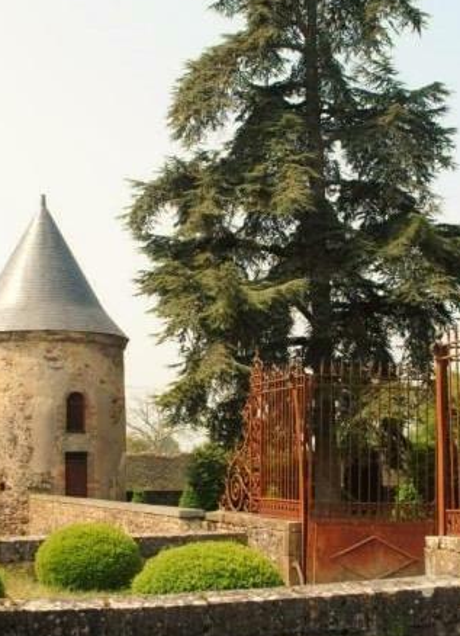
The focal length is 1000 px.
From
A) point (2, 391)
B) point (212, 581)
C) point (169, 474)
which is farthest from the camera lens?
point (169, 474)

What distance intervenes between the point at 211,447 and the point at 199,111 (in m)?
6.41

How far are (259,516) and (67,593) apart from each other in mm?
3218

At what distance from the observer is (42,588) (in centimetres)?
1036

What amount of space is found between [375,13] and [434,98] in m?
1.93

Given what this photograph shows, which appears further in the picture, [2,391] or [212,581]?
[2,391]

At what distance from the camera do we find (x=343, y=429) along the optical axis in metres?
15.6

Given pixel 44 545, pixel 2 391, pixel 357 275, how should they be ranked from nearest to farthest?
pixel 44 545, pixel 357 275, pixel 2 391

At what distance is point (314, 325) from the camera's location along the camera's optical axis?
18618 millimetres

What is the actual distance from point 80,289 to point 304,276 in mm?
9017

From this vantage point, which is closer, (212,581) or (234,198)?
(212,581)

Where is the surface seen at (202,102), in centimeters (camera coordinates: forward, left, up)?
(1941, 52, 408)

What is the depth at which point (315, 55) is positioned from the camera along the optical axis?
19.9 metres

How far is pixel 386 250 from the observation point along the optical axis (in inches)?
691

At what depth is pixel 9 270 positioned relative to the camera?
25.7m

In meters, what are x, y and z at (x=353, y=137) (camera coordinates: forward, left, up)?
(19.04, -2.31, 3.36)

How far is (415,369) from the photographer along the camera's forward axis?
1829 cm

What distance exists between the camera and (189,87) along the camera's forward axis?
19638 millimetres

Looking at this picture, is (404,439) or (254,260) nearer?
(404,439)

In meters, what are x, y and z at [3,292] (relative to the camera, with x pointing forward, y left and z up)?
(25.26, 5.68, 0.63)

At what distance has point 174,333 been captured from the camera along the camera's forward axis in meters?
17.7

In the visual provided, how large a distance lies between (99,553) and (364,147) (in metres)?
10.8

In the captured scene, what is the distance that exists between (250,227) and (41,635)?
13.5 m
